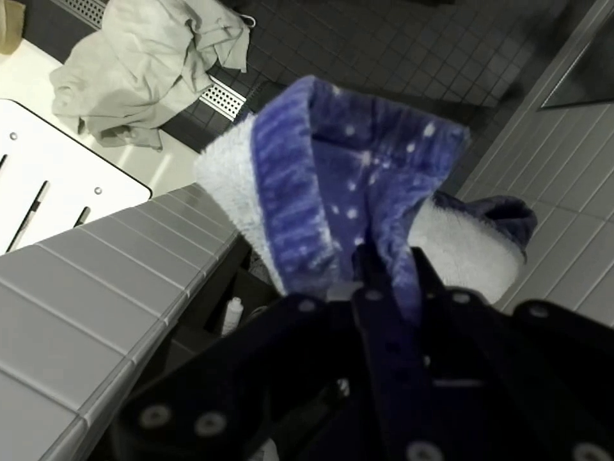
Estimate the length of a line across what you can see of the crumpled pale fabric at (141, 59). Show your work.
True span: about 33.2 cm
Endpoints: (99, 25), (194, 102)
Span in pixels = sqrt((194 - 99)^2 + (102 - 25)^2) = 122 px
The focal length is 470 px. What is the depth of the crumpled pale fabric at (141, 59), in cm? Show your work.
Depth = focal length * true span / span in pixels = 470 * 33.2 / 122 = 127.9 cm
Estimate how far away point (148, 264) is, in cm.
51.7
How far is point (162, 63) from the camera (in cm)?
132.8
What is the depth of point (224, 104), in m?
1.345
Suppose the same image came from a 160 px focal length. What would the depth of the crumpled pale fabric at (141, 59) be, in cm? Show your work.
Depth = focal length * true span / span in pixels = 160 * 33.2 / 122 = 43.5 cm
